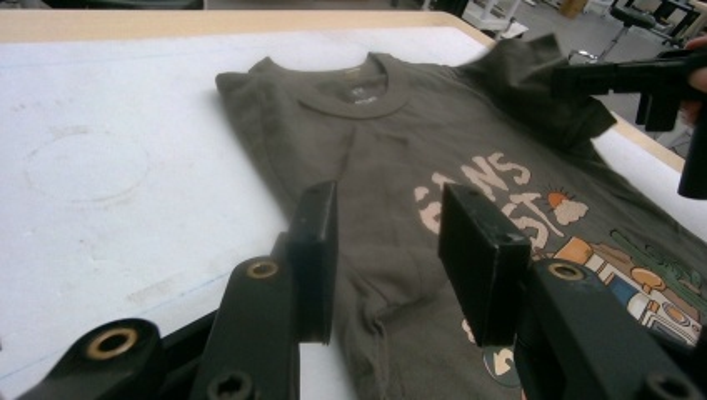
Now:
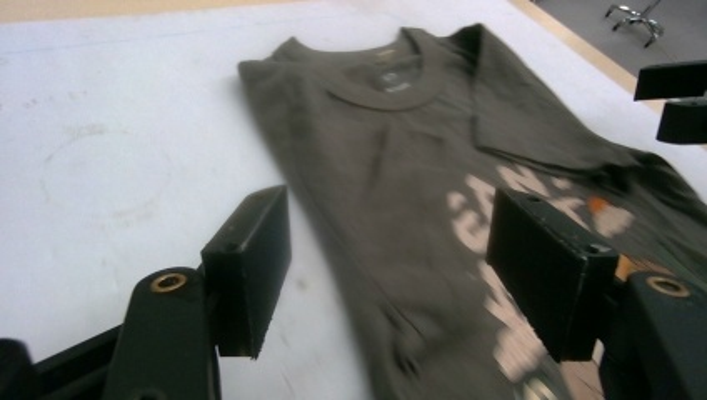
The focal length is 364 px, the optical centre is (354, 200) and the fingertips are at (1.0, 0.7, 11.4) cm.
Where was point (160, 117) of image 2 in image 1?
[142, 121]
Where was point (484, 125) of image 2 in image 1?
[446, 131]
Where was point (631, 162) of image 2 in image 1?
[583, 162]
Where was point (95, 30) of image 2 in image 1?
[84, 51]
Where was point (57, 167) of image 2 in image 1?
[41, 160]
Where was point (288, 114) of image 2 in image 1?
[260, 115]
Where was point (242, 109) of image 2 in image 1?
[219, 115]
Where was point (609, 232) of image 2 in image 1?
[565, 221]
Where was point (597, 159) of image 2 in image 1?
[555, 161]
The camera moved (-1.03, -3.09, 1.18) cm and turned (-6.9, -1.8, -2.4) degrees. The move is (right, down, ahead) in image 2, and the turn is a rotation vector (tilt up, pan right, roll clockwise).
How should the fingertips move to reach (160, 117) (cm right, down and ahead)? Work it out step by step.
In image 1: (142, 121)
Lens distortion: small
Without the rotation = (142, 121) rotated by (6.9, 1.8, 2.4) degrees = (154, 67)
Disparity in y = 67 - 117 = -50 px
Pixels from centre = 67 - 200 = -133 px
Depth = (focal length * move down - pixels from centre * move ahead) / disparity = (364 * (-3.09) - (-133) * 1.18) / (-50) = (-1124.76 - (-156.94)) / (-50) = -967.82 / (-50) = 19.4 cm
Right of the camera: about -10.5 cm
Down from the camera: about -4.5 cm
Offset = (right, down, depth) - fingertips = (-10.5, -4.5, 19.4) - (1.0, 0.7, 11.4) = (-11.5, -5.2, 8.0) cm
Between the fingers? no
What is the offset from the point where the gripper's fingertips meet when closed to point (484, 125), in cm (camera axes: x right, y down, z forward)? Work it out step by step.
In image 1: (446, 131)
Lens distortion: small
Without the rotation = (446, 131) rotated by (6.9, 1.8, 2.4) degrees = (465, 88)
Disparity in y = 88 - 125 = -37 px
Pixels from centre = 88 - 200 = -112 px
Depth = (focal length * move down - pixels from centre * move ahead) / disparity = (364 * (-3.09) - (-112) * 1.18) / (-37) = (-1124.76 - (-132.16)) / (-37) = -992.6 / (-37) = 26.8 cm
Right of the camera = (x - centre x) * depth / focal length = (484 - 354) * 26.8 / 364 = 9.6 cm
Down from the camera = (y - centre y) * depth / focal length = (125 - 200) * 26.8 / 364 = -5.5 cm
Offset = (right, down, depth) - fingertips = (9.6, -5.5, 26.8) - (1.0, 0.7, 11.4) = (8.6, -6.2, 15.4) cm
Between the fingers? no
